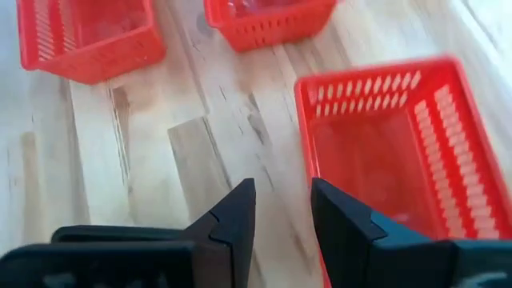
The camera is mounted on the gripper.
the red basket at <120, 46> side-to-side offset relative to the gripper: Left by 132 mm.
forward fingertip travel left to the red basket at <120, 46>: 145 mm.
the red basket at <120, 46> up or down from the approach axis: Up.
